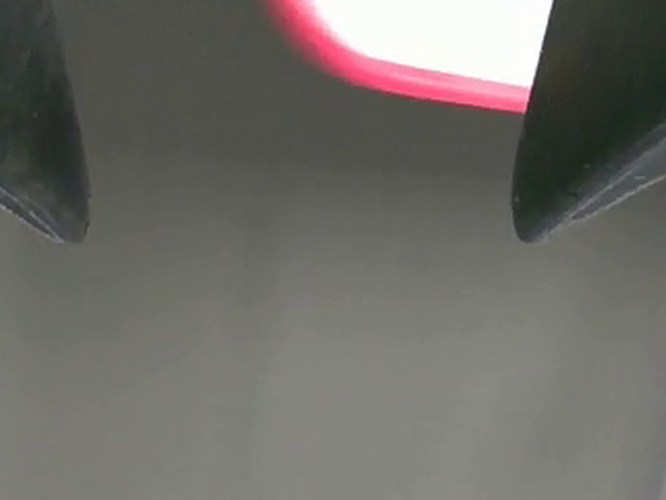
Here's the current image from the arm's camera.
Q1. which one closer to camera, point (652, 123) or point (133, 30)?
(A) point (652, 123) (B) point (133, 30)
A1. A

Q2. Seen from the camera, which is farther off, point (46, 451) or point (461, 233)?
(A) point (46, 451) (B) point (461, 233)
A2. B

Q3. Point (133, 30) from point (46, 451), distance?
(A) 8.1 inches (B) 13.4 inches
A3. A

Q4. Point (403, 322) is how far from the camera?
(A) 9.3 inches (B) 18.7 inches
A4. B

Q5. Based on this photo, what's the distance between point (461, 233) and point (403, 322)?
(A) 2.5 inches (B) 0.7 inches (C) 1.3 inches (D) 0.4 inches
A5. A

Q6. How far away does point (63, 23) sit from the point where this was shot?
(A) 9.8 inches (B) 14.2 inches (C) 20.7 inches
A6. B

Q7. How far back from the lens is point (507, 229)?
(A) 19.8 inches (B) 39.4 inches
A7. A

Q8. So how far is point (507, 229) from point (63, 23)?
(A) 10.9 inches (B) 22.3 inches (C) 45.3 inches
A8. A

